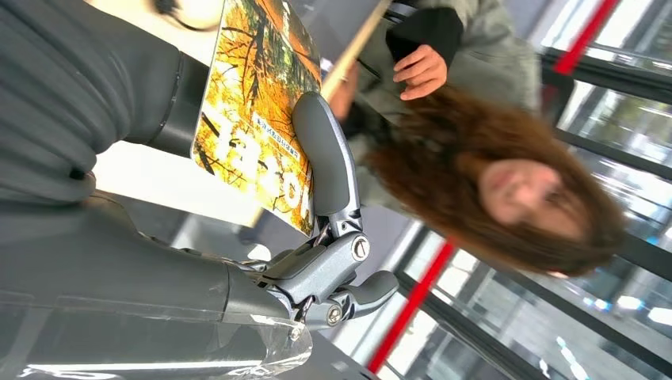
Seen from the camera, the point at (557,119) lies at a depth of 979 millimetres.
Seen from the camera, the point at (235,199) lies at a depth of 579 millimetres.
The straight-line distance between the point at (557,119) and the point at (235,199) is 933 millimetres.
